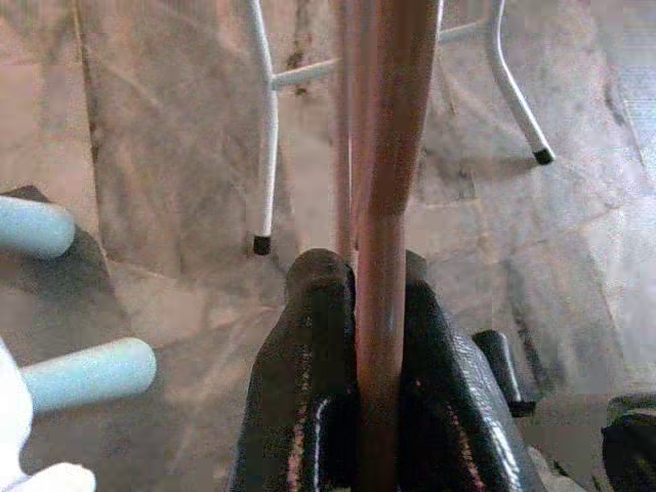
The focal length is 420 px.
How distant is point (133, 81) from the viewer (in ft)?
2.286

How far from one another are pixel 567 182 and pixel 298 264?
2.496 ft

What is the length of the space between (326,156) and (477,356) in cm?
65.4

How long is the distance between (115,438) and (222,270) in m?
0.291

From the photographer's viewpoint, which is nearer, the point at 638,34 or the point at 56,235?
the point at 56,235

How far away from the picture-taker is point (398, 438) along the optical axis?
0.060 meters

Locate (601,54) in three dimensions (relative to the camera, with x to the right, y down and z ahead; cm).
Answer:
(49.6, -35.4, 76.1)

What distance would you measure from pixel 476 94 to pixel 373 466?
2.529ft

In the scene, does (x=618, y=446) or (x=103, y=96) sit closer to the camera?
(x=618, y=446)

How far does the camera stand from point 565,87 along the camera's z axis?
74.4cm

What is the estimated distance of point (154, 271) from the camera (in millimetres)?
652

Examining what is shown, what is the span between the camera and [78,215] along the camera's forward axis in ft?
2.162

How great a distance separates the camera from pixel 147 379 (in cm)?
59.7

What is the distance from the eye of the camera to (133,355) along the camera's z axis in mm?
576

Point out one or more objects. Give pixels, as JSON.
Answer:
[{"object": "reddish-brown wooden hanger bar", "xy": [390, 154]}]

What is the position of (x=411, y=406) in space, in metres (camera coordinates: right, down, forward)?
(0.011, 0.022, 0.057)

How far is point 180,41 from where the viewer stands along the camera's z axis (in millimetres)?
711

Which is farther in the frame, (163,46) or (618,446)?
(163,46)
